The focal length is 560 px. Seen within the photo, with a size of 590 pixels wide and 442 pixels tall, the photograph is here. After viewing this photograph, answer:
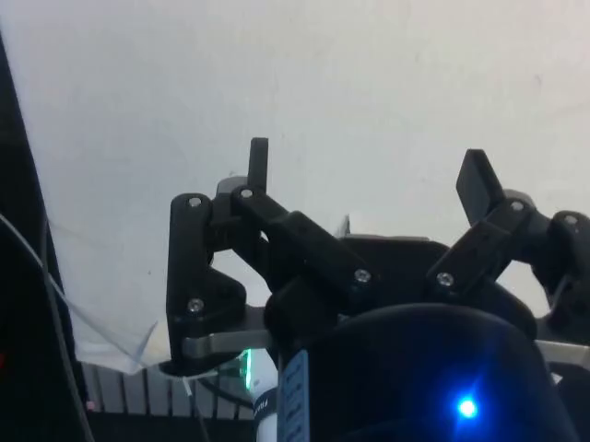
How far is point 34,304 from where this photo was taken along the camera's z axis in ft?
2.65

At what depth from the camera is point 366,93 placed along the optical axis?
586mm

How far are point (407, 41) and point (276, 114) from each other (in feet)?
0.50

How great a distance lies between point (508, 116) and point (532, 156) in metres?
0.06

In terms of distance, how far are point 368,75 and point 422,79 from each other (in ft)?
0.18

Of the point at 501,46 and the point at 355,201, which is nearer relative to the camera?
the point at 501,46

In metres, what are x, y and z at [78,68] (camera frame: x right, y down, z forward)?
(-0.222, -0.166, 0.577)

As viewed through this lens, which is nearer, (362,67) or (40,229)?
(362,67)

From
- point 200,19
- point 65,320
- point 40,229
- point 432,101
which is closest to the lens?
point 200,19

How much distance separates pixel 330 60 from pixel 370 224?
226mm

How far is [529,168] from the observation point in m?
0.65

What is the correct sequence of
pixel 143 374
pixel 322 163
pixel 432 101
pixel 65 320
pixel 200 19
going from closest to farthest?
pixel 200 19 → pixel 432 101 → pixel 322 163 → pixel 65 320 → pixel 143 374

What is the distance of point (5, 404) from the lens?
0.98 meters

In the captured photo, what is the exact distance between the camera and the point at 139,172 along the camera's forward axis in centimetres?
66.4

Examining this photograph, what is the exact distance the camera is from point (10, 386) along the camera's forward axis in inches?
37.23

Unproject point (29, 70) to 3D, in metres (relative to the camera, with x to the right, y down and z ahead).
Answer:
(-0.275, -0.165, 0.580)

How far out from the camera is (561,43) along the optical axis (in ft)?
1.80

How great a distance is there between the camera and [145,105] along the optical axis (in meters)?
0.60

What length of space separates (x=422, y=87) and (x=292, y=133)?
0.478ft

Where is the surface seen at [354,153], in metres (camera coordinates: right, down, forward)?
(0.066, -0.088, 0.636)

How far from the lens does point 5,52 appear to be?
566 mm

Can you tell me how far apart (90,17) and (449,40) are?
345mm

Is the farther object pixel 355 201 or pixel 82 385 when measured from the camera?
pixel 82 385
